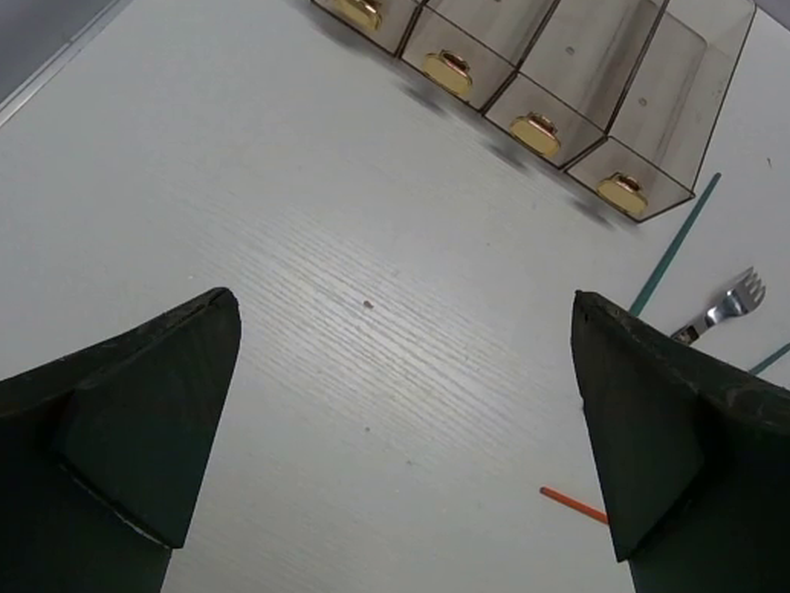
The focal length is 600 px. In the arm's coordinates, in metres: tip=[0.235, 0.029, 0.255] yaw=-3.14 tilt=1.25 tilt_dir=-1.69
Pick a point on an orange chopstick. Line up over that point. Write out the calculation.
Orange chopstick: pixel (552, 494)
Spot straight below the gripper: (282, 391)
Error right in the picture ~ 0.181 m
Error up in the picture ~ -0.061 m
Picture right, in the arm's axes = (cos(yaw), sin(yaw)) = (cos(-3.14), sin(-3.14)) = (-1.000, -0.002)
Picture up, in the arm's axes = (-sin(yaw), cos(yaw)) = (0.002, -1.000)
Move = error right * picture right + error up * picture up = 0.181 * (-1.000, -0.002) + (-0.061) * (0.002, -1.000) = (-0.181, 0.061) m
Goal = tip + move = (0.235, 0.029) + (-0.181, 0.061) = (0.054, 0.090) m
Distance to move = sqrt((-0.181)**2 + 0.061**2) = 0.191 m
Lined up before the move (within 0.02 m)? 0.191 >= 0.02, so no
